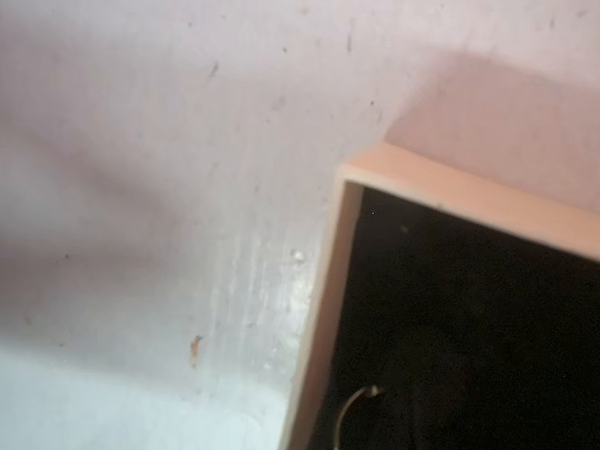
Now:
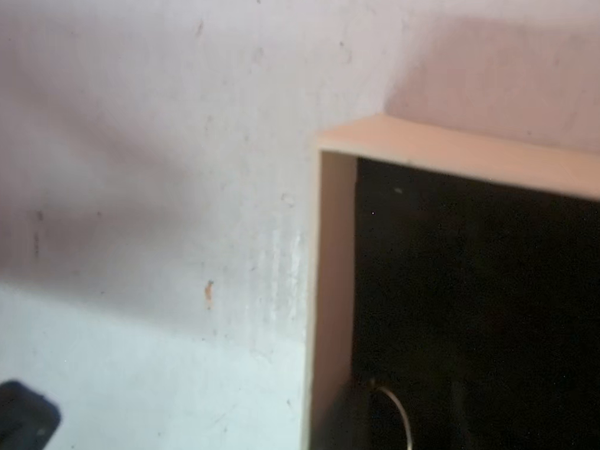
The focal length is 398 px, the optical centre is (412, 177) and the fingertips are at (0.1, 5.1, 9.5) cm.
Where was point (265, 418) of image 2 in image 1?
out of view
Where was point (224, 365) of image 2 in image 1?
[205, 428]
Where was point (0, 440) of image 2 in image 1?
out of view
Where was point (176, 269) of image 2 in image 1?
[158, 322]
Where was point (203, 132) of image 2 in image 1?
[206, 178]
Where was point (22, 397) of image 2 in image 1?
out of view
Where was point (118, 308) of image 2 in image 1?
[79, 361]
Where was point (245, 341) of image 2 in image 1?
[234, 402]
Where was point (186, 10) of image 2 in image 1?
[200, 49]
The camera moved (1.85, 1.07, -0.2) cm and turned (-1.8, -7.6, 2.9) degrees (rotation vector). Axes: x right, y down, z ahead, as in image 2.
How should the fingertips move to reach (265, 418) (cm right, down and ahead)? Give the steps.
Match in image 1: out of view, so can't triangulate
Depth by eye ≈ 12.6 cm
Right of the camera ≈ -4.7 cm
Down from the camera ≈ 7.1 cm
From the fingertips = (right, down, depth) − fingertips = (-4.7, 7.1, 12.6) − (0.1, 5.1, 9.5) = (-4.8, 2.0, 3.1) cm
Is that point where the fingertips would close? no
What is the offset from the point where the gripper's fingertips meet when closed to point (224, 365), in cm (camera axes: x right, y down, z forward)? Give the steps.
Match in image 1: (205, 428)
Lens distortion: small
Without the rotation = (205, 428) rotated by (1.8, 7.6, -2.9) degrees = (283, 406)
Shift in x = 283 − 224 = 59 px
Pixels from centre = 283 − 412 = -129 px
Depth = (focal length × move right − pixels from centre × move ahead) ÷ shift = (398 × 1.85 − (-129) × (-0.2)) ÷ 59 = (736.3 − 25.8) ÷ 59 = 710.5 ÷ 59 = 12.0 cm
Right of the camera ≈ -5.7 cm
Down from the camera ≈ 5.3 cm
From the fingertips = (right, down, depth) − fingertips = (-5.7, 5.3, 12.0) − (0.1, 5.1, 9.5) = (-5.8, 0.2, 2.5) cm
Is that point where the fingertips would close? no
